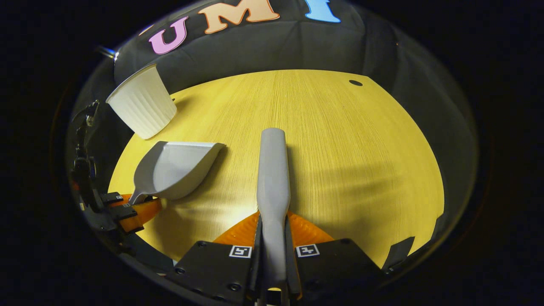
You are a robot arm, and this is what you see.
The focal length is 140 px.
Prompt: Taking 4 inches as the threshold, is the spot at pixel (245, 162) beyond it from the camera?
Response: yes

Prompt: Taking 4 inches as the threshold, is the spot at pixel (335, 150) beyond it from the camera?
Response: yes

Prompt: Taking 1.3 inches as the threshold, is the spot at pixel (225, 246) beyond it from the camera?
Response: yes

